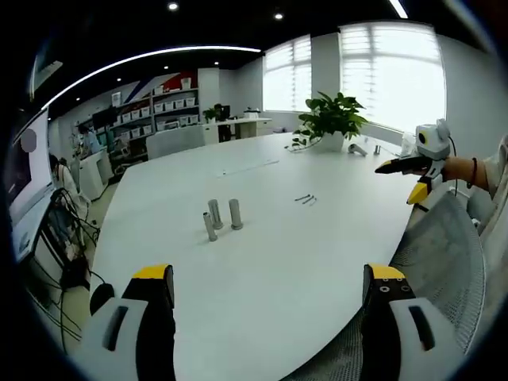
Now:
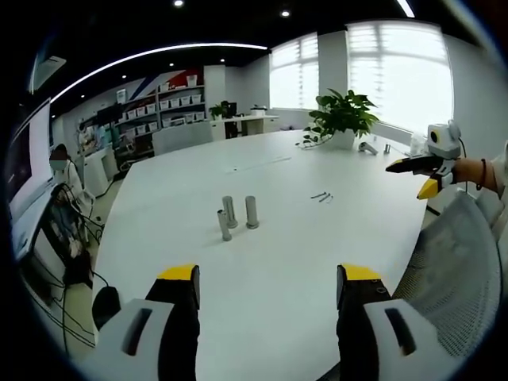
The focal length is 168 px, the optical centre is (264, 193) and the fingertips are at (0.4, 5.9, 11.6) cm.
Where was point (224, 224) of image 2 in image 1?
[210, 225]
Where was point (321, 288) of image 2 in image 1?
[302, 287]
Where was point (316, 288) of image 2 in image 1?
[298, 287]
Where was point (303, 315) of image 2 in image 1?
[286, 312]
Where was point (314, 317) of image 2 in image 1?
[298, 316]
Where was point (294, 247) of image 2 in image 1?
[277, 247]
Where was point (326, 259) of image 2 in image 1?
[309, 260]
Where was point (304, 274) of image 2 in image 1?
[286, 273]
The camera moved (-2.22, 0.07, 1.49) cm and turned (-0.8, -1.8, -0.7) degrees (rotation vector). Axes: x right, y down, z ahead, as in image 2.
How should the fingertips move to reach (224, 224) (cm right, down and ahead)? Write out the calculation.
In image 1: (210, 225)
Lens distortion: small
Without the rotation = (210, 225) rotated by (0.8, 1.8, 0.7) degrees = (216, 222)
Shift in x = 216 - 224 = -8 px, too small to triangulate
Depth by eye ≈ 28.6 cm
Right of the camera ≈ -7.1 cm
Down from the camera ≈ 5.4 cm
Offset = (right, down, depth) - fingertips = (-7.1, 5.4, 28.6) - (0.4, 5.9, 11.6) = (-7.5, -0.5, 17.0) cm
Between the fingers? no
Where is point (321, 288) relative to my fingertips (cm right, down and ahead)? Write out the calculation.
In image 1: (302, 287)
Lens distortion: too large to triangulate
Depth by eye ≈ 20.6 cm
Right of the camera ≈ 8.2 cm
Down from the camera ≈ 13.8 cm
Offset = (right, down, depth) - fingertips = (8.2, 13.8, 20.6) - (0.4, 5.9, 11.6) = (7.8, 7.9, 9.0) cm
Between the fingers? no
